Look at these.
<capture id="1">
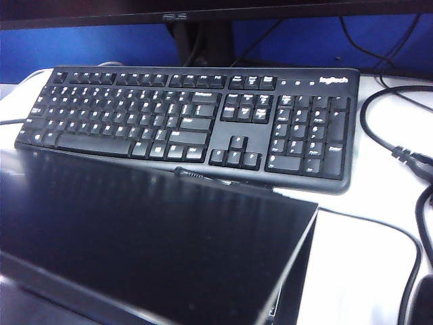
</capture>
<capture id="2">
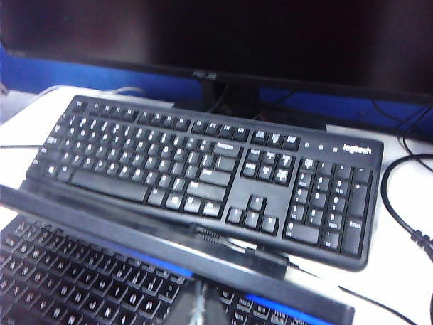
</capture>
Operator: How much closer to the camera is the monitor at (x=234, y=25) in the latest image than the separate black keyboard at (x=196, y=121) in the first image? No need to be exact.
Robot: 7 centimetres.
